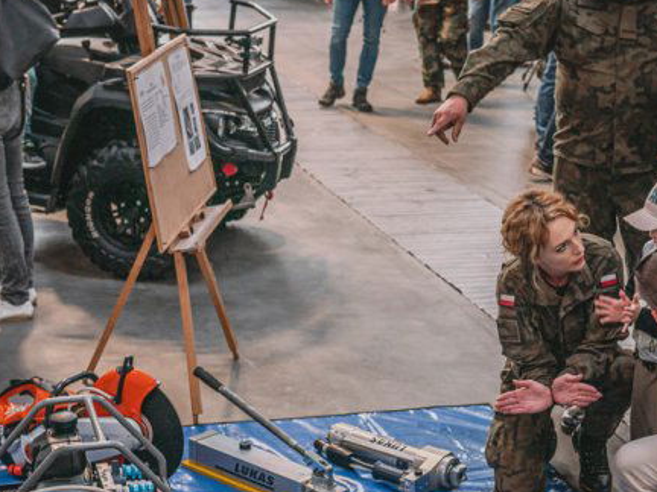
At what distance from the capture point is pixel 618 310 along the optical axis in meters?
4.11

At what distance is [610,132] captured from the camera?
491 centimetres

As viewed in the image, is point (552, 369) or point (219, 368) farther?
point (219, 368)

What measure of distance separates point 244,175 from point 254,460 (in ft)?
7.12

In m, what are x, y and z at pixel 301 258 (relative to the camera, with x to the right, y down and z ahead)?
(-0.14, 0.07, 6.92)

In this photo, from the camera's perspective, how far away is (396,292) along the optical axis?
21.3 ft

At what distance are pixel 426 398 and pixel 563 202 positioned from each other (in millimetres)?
1439

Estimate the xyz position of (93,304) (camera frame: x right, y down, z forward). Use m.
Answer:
(-1.11, 0.28, 6.12)

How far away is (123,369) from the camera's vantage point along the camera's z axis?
167 inches

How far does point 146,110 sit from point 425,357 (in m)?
1.74

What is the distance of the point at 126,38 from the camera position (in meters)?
6.70

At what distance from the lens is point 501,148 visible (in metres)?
9.45

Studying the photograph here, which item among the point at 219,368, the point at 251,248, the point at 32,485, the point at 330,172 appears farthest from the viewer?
the point at 330,172

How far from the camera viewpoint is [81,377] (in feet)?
13.4

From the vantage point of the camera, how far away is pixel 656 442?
401 centimetres

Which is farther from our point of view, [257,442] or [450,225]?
[450,225]

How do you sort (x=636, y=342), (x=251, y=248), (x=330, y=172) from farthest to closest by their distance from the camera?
(x=330, y=172)
(x=251, y=248)
(x=636, y=342)

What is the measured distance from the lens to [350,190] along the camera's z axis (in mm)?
8193

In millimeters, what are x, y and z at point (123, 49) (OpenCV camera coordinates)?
(-1063, -1026, 6728)

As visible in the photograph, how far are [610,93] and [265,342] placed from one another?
1.95 meters

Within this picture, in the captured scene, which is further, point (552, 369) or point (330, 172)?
point (330, 172)

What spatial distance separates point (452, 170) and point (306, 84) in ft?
9.22

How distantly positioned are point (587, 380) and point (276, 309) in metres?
2.29
